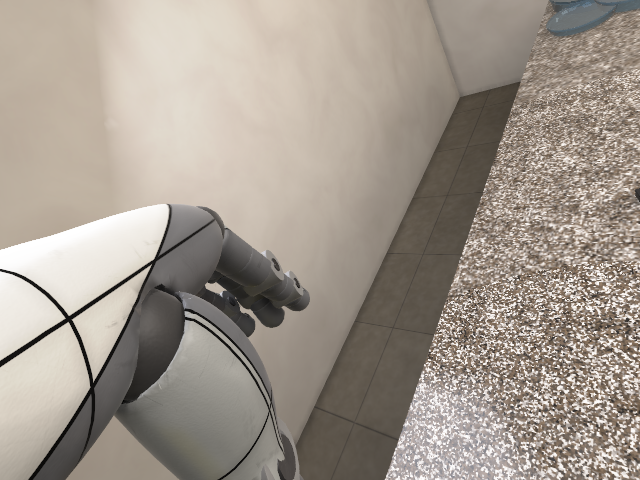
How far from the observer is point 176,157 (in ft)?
4.483

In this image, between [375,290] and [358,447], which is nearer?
[358,447]

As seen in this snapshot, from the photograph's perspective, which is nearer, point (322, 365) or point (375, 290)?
point (322, 365)

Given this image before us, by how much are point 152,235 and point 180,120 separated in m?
1.432

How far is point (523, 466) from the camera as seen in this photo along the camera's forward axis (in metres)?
0.707

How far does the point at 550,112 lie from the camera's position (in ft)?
4.467

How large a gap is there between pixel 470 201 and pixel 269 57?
1.423 metres

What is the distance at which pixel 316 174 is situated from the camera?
1.914m

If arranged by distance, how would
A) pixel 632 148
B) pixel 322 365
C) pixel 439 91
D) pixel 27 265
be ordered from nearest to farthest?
pixel 27 265 < pixel 632 148 < pixel 322 365 < pixel 439 91

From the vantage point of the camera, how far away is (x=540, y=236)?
1.029 metres

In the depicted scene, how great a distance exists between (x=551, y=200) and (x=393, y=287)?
116.4 cm

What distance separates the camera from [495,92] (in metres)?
3.019

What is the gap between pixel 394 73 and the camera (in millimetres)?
2471

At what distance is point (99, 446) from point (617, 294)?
1.467m

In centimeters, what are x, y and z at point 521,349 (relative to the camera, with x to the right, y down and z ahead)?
(45.1, 24.5, 85.2)

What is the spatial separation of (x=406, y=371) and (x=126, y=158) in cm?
145.1

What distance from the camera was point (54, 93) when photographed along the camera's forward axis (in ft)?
3.590

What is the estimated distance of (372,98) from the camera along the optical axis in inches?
89.91

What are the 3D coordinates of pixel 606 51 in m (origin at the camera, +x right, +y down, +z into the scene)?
(1.080, -0.711, 1.436)

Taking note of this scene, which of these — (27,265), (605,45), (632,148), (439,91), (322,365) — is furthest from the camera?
(439,91)

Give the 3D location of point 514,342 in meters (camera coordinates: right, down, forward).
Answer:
(0.445, 0.234, 0.871)

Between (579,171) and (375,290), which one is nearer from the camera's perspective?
(579,171)

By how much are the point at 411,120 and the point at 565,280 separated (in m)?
1.957
